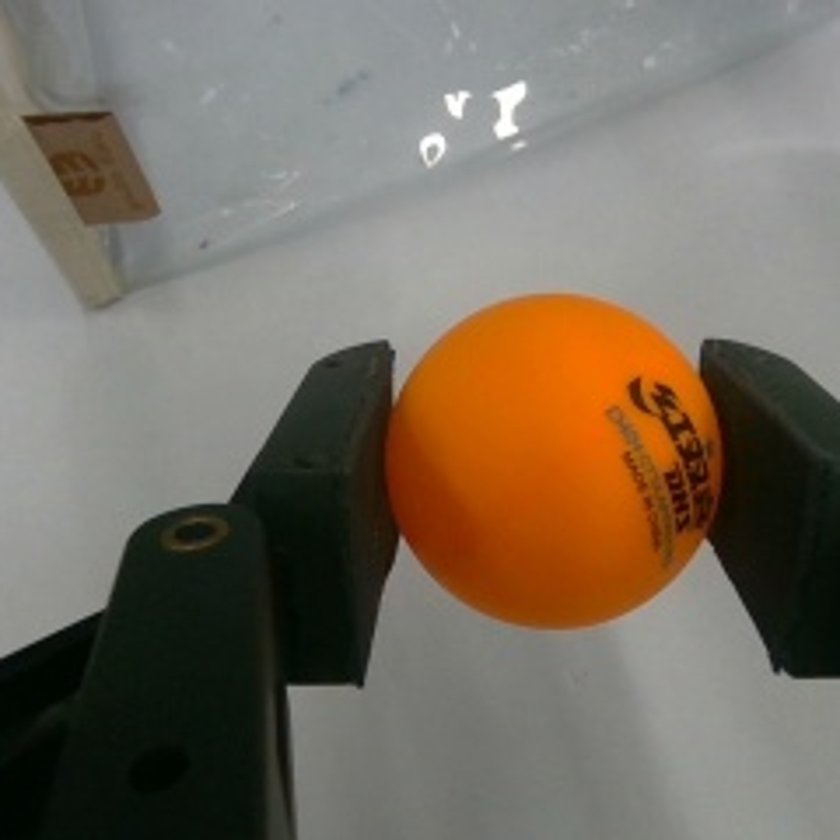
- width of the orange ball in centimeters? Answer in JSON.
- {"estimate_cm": 4.0}
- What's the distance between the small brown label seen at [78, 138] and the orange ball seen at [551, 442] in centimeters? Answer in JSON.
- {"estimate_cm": 13.4}
